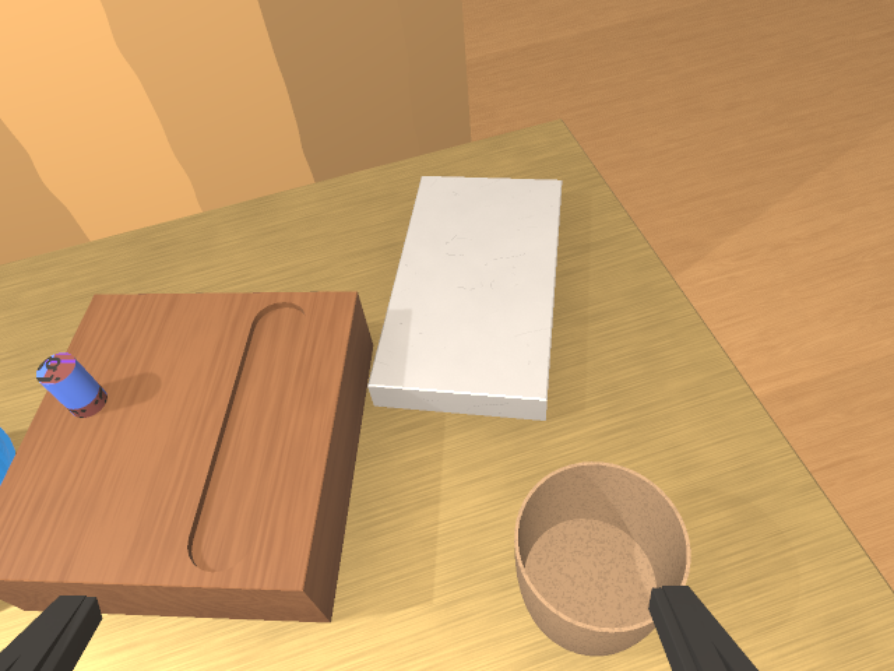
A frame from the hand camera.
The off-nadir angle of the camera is 37 deg.
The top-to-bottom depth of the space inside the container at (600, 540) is 2 inches.
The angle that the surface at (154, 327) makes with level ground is 0 deg.
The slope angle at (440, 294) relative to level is 0 deg.
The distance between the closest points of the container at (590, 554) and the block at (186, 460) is 3 inches.
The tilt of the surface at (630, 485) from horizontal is 90 deg.
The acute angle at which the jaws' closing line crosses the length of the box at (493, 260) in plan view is 80 deg.
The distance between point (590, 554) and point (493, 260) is 7 inches.
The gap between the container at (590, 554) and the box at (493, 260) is 2 inches.
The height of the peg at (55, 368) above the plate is 1 inch.
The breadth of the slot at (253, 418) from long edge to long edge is 1 inch.
